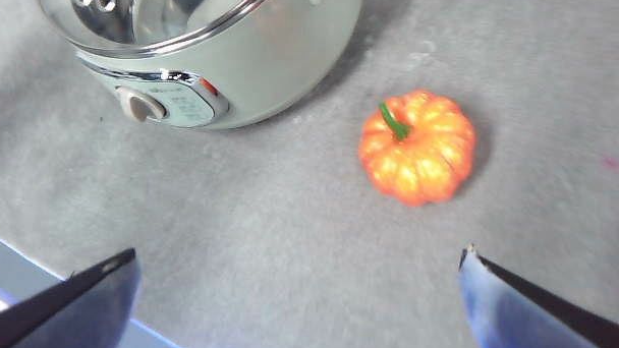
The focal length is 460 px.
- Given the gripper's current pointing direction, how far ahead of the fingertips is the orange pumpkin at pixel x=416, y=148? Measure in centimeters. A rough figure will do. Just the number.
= 18
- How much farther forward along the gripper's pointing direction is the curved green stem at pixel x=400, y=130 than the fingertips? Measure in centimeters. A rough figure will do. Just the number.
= 19
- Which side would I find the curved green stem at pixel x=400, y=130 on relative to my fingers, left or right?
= right
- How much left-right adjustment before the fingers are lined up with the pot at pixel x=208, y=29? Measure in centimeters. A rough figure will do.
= left 6
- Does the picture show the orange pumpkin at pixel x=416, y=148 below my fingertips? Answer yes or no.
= no
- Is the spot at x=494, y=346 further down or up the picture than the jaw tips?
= down
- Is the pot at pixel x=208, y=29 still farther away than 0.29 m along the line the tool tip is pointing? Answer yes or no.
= no
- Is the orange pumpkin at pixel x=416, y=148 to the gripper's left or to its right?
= right
